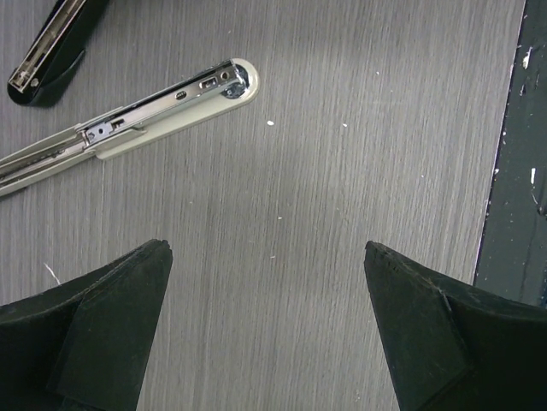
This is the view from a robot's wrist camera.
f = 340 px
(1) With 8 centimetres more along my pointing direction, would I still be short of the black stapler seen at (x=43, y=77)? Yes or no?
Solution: Yes.
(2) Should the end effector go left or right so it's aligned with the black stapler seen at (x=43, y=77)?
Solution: Looks like left.
